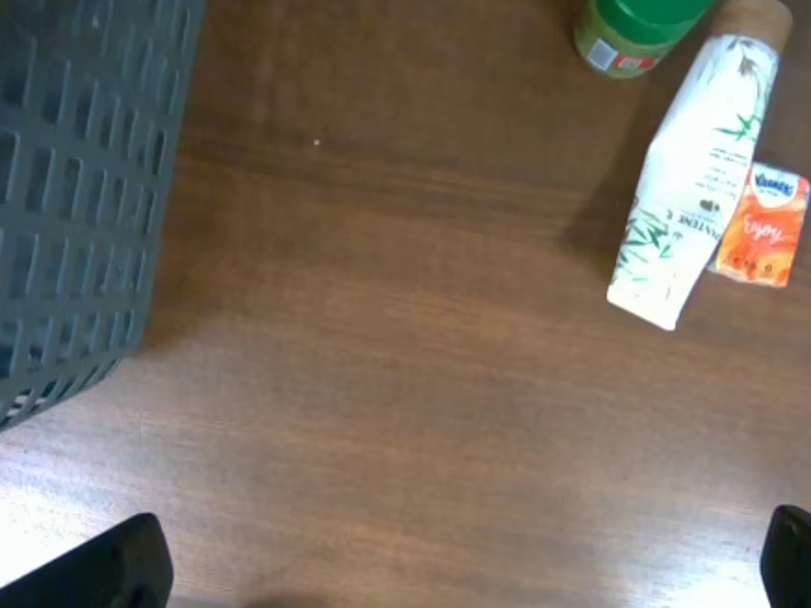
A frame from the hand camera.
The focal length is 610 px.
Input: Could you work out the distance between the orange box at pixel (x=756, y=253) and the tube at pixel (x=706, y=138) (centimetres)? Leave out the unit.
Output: 8.3
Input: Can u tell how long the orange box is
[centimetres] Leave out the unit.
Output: 7.9
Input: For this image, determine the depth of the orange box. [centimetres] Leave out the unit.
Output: 40.0
